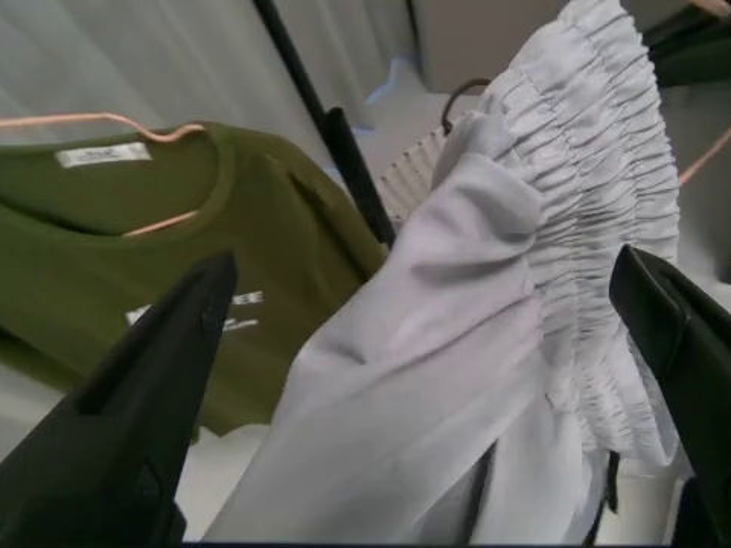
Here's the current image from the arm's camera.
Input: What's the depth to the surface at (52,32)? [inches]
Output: 32 inches
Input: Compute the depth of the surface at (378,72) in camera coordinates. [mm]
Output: 1875 millimeters
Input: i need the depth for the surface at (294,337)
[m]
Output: 0.64 meters
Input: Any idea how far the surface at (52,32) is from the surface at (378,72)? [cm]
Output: 125 centimeters
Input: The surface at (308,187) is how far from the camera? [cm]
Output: 43 centimeters
